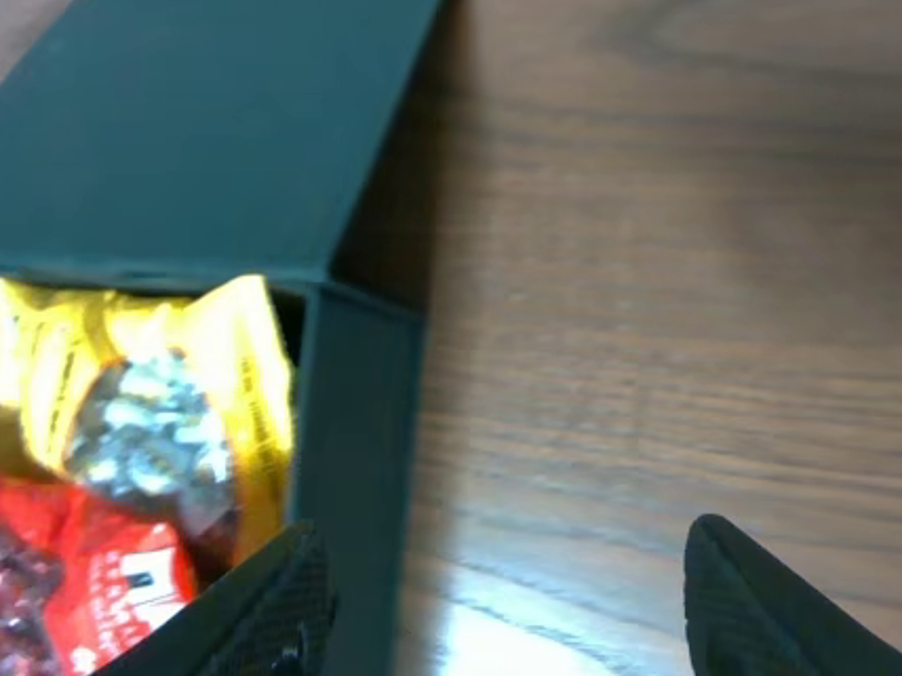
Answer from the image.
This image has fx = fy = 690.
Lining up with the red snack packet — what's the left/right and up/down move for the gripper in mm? 143 mm left / 95 mm down.
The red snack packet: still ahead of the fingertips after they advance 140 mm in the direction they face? No.
